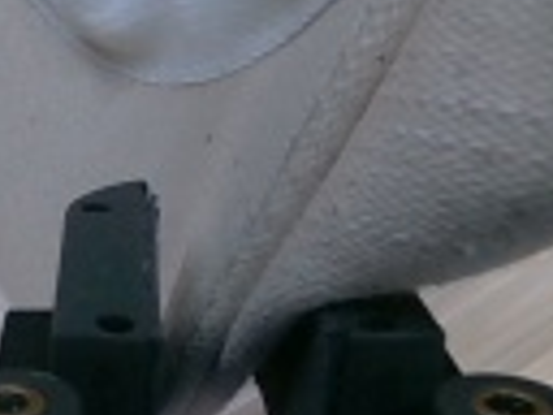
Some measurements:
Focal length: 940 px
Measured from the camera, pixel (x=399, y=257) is 90 millimetres away.
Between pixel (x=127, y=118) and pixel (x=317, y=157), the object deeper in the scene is pixel (x=127, y=118).
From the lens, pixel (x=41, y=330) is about 95 millimetres away.
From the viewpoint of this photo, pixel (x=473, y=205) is 87 millimetres away.
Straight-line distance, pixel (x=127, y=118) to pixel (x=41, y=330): 76 millimetres.
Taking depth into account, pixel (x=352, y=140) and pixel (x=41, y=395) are 36 millimetres apart.
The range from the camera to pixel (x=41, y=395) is 75 millimetres.
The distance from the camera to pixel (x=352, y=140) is 88 millimetres.
